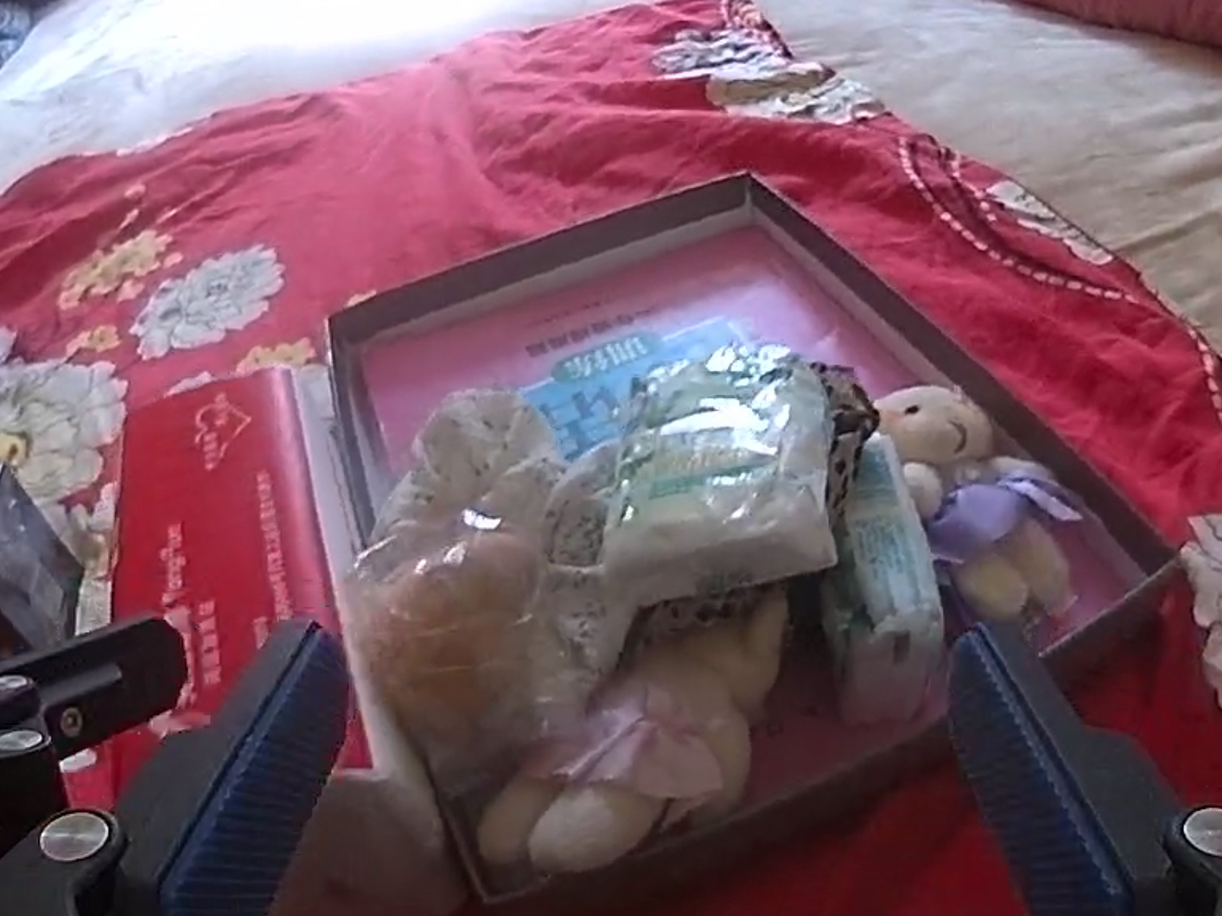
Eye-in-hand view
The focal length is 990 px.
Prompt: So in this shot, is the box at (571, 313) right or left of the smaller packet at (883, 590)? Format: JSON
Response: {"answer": "left"}

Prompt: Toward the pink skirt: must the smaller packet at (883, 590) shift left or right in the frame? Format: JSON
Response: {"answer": "left"}

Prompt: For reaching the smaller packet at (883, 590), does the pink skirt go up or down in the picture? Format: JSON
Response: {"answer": "up"}

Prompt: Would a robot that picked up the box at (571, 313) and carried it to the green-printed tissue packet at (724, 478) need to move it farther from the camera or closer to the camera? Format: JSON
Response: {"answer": "closer"}

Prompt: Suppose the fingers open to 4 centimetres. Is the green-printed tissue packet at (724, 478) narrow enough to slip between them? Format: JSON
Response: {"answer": false}

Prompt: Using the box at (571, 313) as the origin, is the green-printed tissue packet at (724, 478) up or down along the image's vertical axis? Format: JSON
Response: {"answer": "down"}

